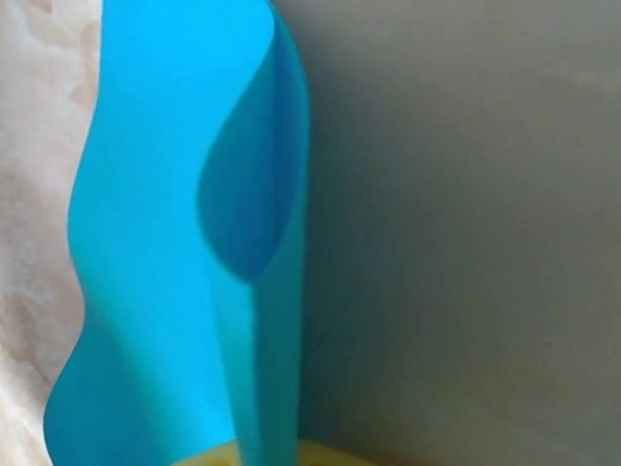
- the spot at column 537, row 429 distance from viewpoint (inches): 2.7
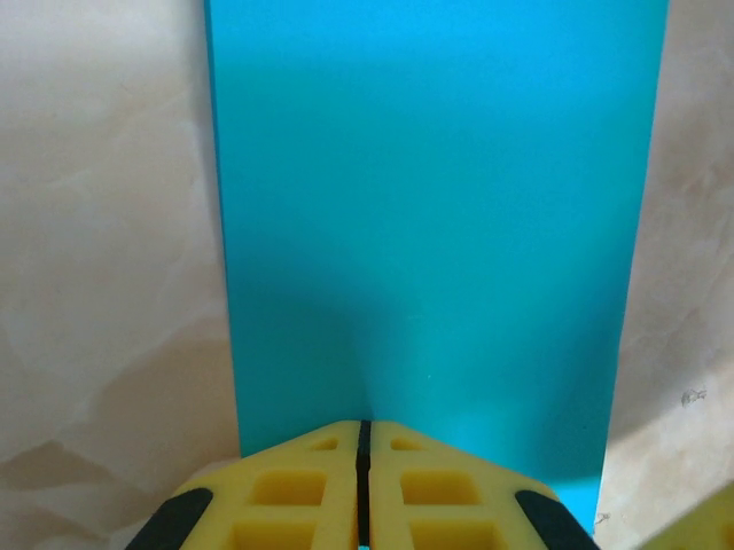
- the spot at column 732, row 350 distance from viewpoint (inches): 6.1
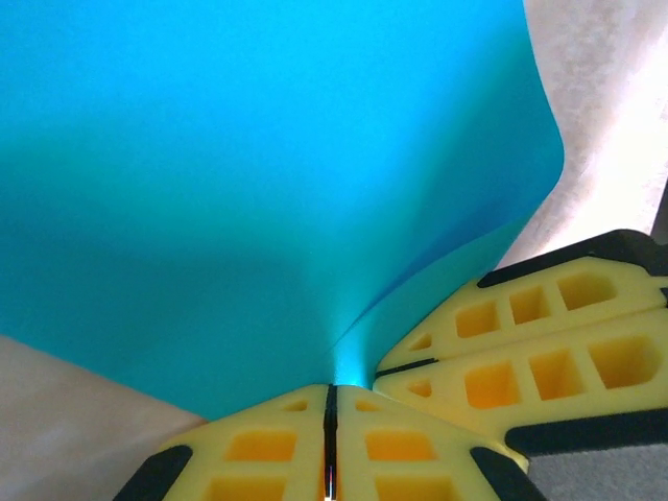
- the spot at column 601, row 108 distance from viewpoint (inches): 5.3
